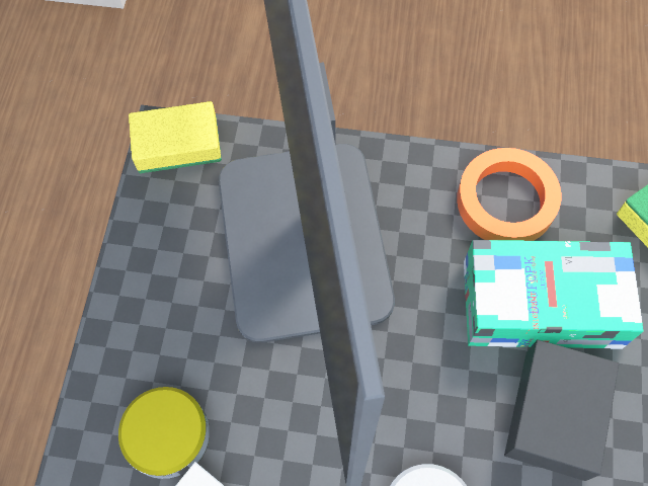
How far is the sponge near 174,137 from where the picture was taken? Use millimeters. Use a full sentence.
Measured from the camera, the sponge near 174,137 is 888 mm away.

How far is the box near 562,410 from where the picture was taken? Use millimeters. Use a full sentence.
Measured from the camera, the box near 562,410 is 745 mm away.

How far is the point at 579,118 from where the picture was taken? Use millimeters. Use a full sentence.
Measured from the camera, the point at 579,118 is 1831 mm away.

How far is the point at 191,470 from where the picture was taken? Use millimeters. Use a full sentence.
Measured from the camera, the point at 191,470 is 739 mm away.

